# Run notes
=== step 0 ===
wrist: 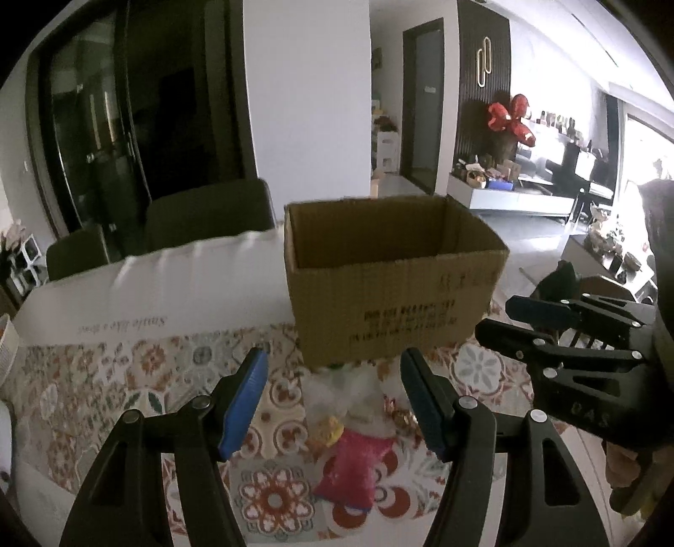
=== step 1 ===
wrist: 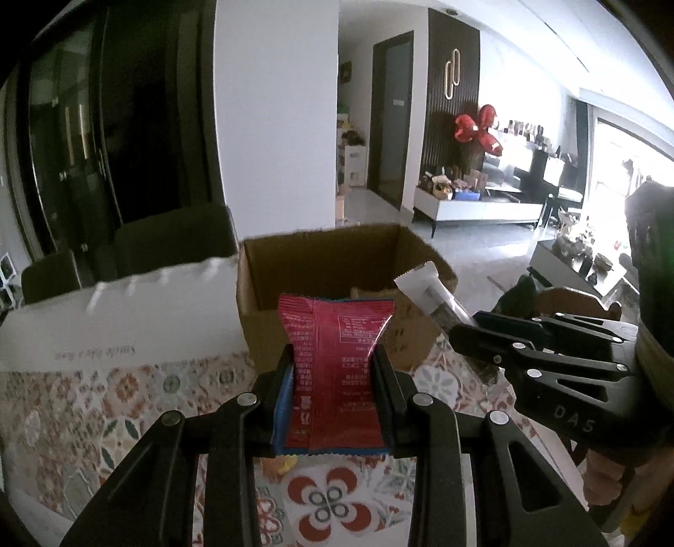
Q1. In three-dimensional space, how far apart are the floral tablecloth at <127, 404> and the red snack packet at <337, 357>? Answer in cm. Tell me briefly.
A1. About 37.9 cm apart.

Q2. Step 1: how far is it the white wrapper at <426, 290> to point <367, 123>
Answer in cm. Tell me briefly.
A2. That's roughly 358.2 cm.

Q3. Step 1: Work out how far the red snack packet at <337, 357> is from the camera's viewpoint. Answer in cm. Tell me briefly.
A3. Estimated at 10.8 cm.

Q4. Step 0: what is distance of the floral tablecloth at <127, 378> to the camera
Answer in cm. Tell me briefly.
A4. 28.1 cm.

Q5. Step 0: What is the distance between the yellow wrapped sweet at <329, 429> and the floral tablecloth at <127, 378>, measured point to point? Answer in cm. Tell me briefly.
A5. About 31.3 cm apart.

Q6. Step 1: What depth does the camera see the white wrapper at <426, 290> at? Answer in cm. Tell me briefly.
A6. The camera is 16.5 cm from the white wrapper at <426, 290>.

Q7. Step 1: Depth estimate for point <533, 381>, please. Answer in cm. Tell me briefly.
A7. The depth is 7.8 cm.

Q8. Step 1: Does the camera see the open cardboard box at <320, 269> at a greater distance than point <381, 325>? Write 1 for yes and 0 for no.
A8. 1

